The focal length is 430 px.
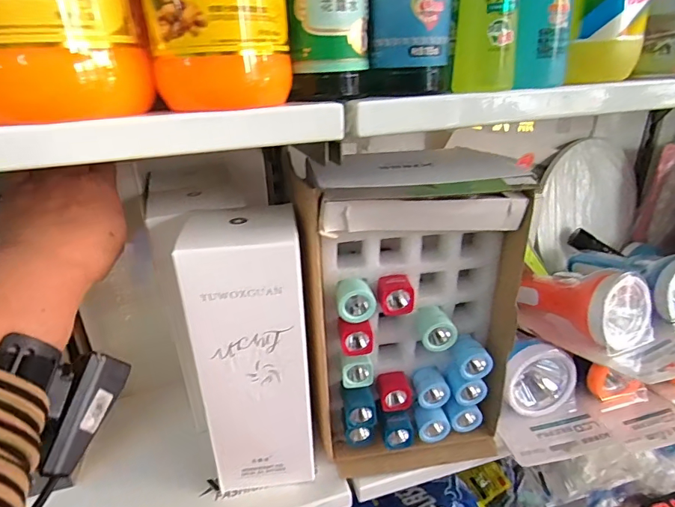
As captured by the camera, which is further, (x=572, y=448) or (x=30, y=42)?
(x=572, y=448)

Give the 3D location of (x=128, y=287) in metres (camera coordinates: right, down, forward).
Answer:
(-0.228, 0.037, 0.464)

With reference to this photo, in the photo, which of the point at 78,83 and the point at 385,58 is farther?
the point at 385,58

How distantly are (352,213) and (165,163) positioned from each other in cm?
28.1

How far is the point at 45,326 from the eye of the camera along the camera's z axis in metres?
0.23

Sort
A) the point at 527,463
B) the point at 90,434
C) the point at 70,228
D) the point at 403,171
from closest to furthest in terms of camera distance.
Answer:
1. the point at 90,434
2. the point at 70,228
3. the point at 403,171
4. the point at 527,463

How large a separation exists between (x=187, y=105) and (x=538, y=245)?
54.6 cm

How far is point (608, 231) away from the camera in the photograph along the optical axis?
67.5 centimetres

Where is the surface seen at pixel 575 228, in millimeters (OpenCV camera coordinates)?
(363, -39, 652)

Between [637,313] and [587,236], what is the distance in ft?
0.73

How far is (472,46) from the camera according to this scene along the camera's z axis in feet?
0.83

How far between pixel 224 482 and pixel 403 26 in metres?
0.38

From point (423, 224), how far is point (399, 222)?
2.3cm

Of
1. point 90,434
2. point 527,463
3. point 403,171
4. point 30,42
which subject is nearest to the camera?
point 30,42

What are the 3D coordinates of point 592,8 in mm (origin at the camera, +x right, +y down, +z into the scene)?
(157, -150, 263)

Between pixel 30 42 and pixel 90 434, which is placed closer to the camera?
pixel 30 42

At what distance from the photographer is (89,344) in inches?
17.80

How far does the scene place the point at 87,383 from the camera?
25.5 centimetres

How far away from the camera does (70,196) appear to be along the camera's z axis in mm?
296

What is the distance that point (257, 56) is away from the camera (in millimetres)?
228

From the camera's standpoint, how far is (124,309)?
464 mm

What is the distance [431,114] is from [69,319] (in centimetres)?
24.4

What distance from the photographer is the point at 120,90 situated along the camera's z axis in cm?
22.3
